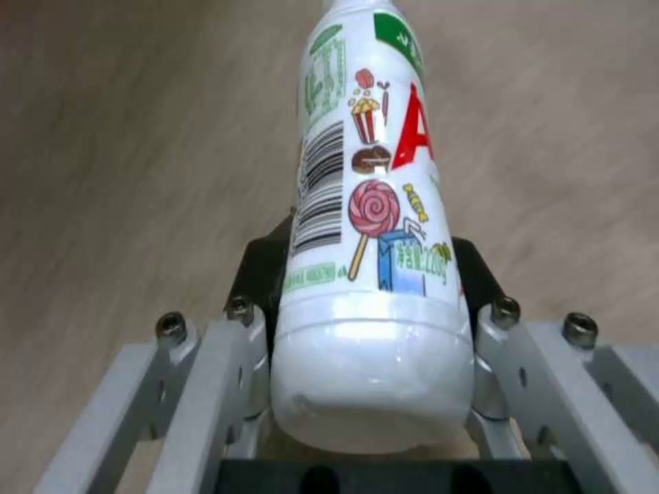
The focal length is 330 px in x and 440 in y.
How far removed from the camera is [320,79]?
0.403 feet

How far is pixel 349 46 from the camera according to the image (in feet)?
0.39

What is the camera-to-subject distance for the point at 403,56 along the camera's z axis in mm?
122

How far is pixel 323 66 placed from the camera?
124 millimetres

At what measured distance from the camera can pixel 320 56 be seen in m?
0.13

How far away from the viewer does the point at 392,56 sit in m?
0.12
